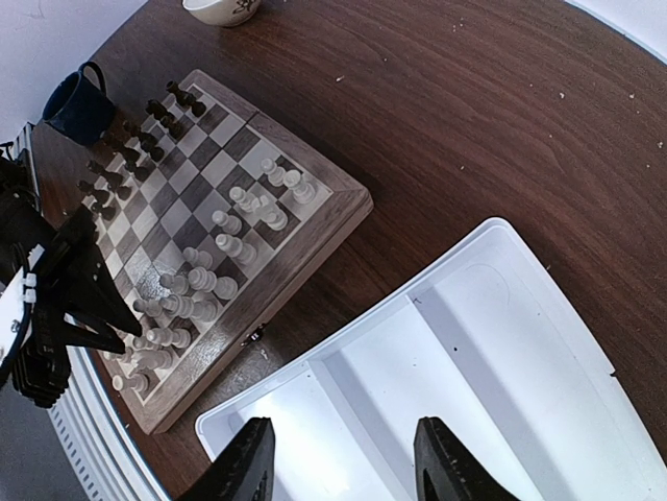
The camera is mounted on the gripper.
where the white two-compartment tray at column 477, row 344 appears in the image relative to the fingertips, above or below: above
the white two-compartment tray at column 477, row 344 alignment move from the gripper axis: right by 9.7 cm, down by 7.0 cm
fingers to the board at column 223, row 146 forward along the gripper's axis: 26.4 cm
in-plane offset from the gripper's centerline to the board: left by 11.2 cm, up by 4.9 cm
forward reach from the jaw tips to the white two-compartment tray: 12.4 cm
